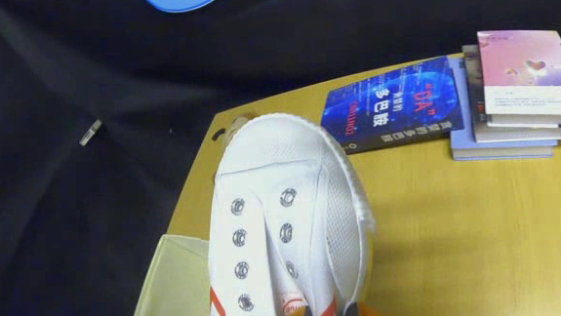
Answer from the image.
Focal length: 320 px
Q: camera to the surface at [277, 192] distance pls
(Unit: cm) Just the number.
A: 15.4
Q: Next: depth of the surface at [344, 110] minus depth of the surface at [422, 229]. (Unit: cm) Just the number.
A: 19.0
Q: Tell me the distance between the surface at [277, 192] and the surface at [418, 163]. (Unit: cm) Just the number.
A: 39.2
Q: The surface at [320, 9] — depth (cm)? Just the number.
A: 64.9
Q: What distance separates the surface at [379, 159] from the surface at [320, 9] (cm)? Just the number.
A: 41.7
